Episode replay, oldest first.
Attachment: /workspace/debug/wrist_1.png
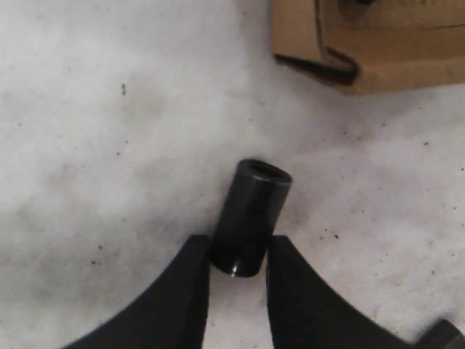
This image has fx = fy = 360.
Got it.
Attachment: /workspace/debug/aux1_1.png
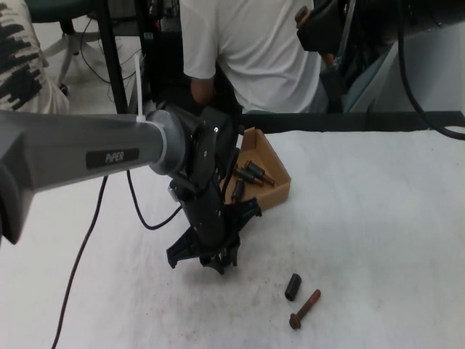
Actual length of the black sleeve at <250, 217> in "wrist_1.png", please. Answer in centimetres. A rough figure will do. 4 centimetres
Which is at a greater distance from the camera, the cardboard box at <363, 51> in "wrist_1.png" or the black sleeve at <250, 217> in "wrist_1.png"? the black sleeve
